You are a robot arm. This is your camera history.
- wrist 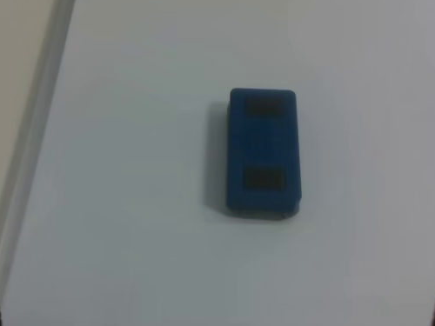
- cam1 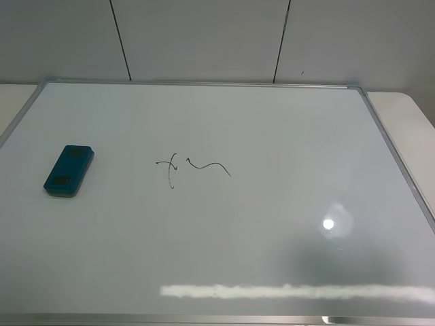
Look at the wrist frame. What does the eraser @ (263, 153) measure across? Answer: around 5.7 centimetres
